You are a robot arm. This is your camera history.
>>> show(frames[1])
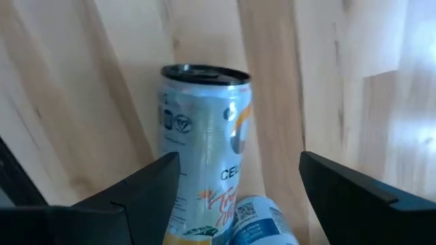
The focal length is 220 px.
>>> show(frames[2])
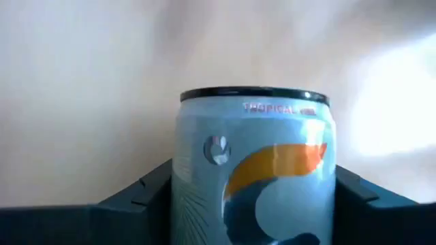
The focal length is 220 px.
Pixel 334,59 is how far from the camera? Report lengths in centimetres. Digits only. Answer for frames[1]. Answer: 17.5
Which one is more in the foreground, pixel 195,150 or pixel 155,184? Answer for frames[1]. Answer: pixel 155,184
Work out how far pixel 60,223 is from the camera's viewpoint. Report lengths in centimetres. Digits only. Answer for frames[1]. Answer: 3.7
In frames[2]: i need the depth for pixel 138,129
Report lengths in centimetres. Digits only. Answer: 11.9
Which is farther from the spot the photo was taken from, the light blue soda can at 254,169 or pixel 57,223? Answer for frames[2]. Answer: light blue soda can at 254,169
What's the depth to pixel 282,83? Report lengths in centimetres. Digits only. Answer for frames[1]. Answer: 17.6
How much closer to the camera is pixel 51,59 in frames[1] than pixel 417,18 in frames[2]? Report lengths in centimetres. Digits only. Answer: 4.6
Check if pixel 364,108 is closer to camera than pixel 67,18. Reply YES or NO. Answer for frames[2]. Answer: NO
